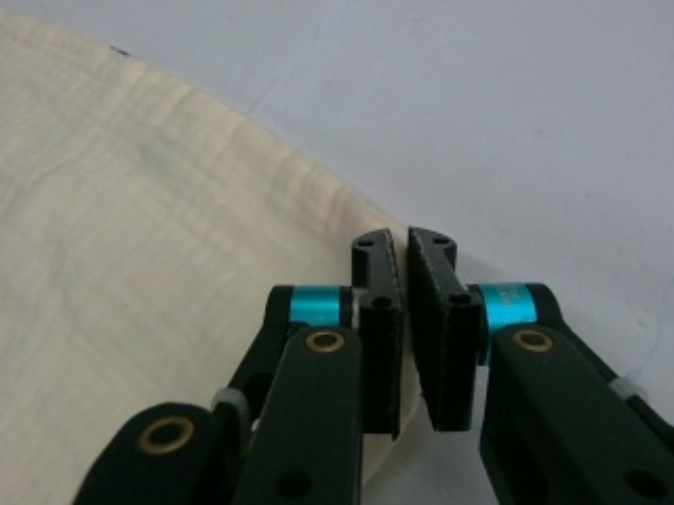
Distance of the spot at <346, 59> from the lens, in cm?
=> Approximately 15.8 cm
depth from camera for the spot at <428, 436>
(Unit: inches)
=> Approximately 4.0 in
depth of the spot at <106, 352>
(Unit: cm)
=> Approximately 13.0 cm
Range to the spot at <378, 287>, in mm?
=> Approximately 81 mm
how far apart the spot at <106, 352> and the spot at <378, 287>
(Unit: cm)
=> Approximately 9.0 cm
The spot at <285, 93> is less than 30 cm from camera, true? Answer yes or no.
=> Yes
